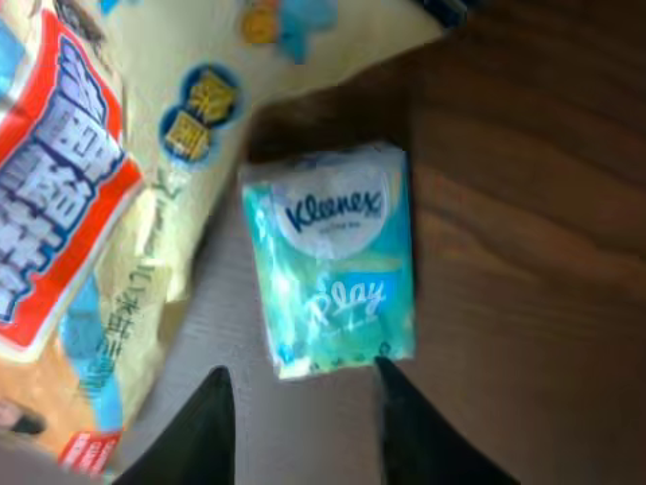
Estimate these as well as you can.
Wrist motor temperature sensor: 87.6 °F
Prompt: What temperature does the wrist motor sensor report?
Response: 87.6 °F

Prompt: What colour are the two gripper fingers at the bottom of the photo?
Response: The gripper fingers are black.

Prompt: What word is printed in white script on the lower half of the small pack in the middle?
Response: The word "Play" is printed there in white script.

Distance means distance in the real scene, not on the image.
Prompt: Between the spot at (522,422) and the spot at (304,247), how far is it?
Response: 146 mm

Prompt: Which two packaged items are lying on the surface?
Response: A Kleenex pack and a printed plastic bag

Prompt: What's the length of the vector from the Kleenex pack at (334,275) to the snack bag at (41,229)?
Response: 86 mm

